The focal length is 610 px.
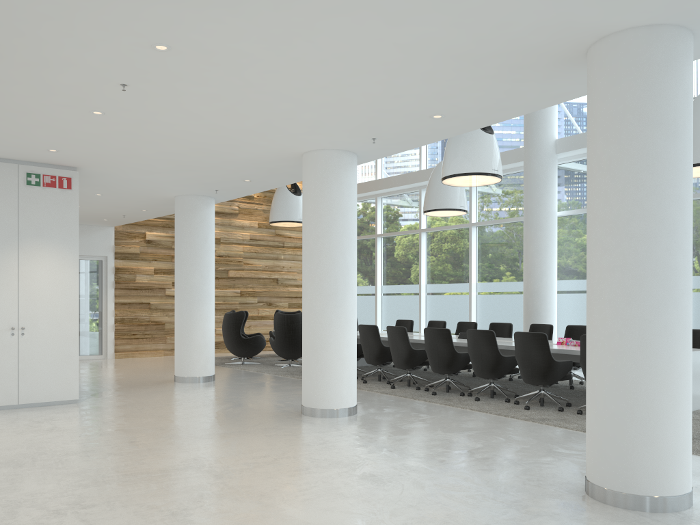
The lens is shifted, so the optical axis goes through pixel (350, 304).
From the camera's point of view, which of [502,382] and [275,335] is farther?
[275,335]

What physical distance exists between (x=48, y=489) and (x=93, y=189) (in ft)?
21.0

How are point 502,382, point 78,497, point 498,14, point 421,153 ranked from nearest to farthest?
point 498,14, point 78,497, point 502,382, point 421,153

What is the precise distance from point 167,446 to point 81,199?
21.2 feet

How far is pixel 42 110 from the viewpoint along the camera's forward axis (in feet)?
18.3

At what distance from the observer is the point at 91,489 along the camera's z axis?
4.30m

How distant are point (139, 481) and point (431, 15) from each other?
3795 mm

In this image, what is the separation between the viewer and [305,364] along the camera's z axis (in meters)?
7.14

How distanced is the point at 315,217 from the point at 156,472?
3.44 metres

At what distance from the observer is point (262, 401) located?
8.14m

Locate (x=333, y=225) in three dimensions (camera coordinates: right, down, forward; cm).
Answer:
(-19, -91, 699)

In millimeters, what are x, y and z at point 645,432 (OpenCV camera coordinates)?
(1886, 816, 3867)

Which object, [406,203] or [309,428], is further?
[406,203]

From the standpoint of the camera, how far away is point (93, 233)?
1395 cm

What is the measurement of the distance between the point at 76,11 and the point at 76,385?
215 inches

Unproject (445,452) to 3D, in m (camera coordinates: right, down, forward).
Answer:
(0.85, 1.32, 5.40)

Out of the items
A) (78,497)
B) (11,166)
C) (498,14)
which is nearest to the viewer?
(498,14)

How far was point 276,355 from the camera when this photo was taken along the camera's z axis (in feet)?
48.9

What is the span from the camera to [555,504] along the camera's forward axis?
4013 millimetres

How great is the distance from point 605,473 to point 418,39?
3151 mm

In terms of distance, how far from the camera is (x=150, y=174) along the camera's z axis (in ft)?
27.6

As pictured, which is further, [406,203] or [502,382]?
[406,203]

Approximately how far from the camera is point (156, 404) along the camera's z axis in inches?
311
